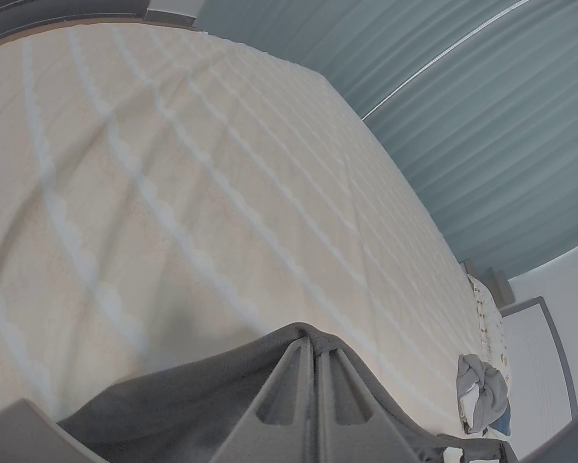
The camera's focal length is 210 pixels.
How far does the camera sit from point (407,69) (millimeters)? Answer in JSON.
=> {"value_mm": 875}
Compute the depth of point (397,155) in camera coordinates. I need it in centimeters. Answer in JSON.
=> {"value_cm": 115.5}
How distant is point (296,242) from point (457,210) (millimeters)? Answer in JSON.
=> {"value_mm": 1413}
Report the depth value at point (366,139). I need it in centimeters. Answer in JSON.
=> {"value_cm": 76.7}
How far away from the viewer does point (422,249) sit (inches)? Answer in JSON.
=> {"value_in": 23.0}
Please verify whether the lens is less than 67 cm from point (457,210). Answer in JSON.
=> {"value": false}
